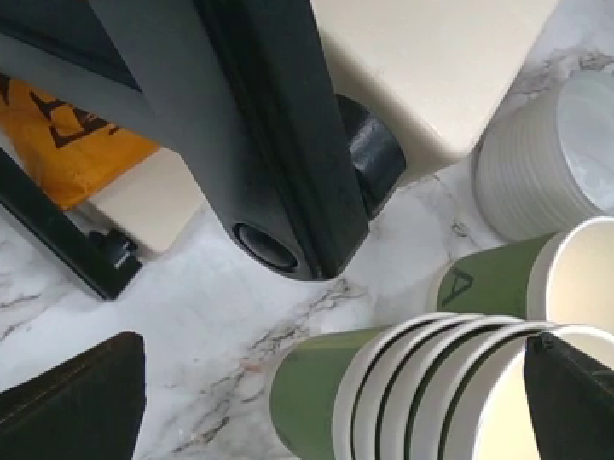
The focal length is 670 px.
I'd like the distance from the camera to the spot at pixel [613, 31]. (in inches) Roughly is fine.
That's 19 in.
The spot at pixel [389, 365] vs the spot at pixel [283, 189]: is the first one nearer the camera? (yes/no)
No.
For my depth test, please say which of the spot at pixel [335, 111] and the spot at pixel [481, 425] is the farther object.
The spot at pixel [481, 425], by depth.
